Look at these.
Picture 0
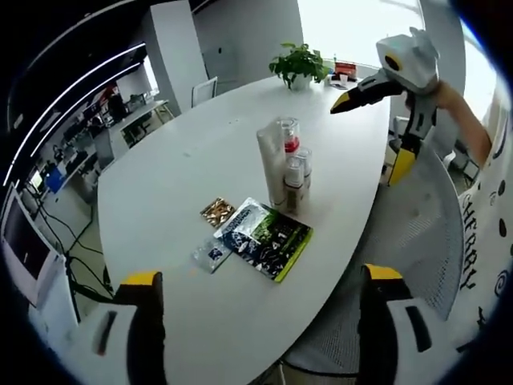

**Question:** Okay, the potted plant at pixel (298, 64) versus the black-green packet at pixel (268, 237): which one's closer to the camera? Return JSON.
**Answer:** {"result": "black-green packet"}

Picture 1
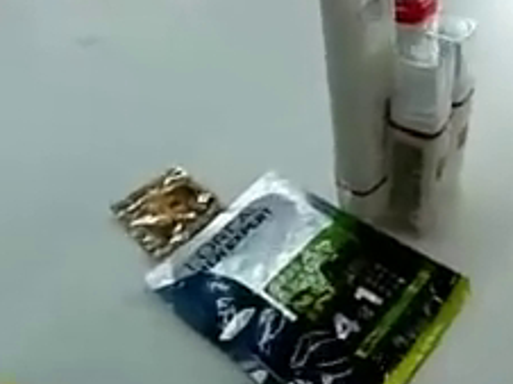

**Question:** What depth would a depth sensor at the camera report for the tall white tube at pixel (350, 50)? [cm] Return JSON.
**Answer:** {"result_cm": 20.9}

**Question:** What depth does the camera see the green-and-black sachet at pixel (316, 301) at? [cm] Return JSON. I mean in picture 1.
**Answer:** {"result_cm": 25.8}

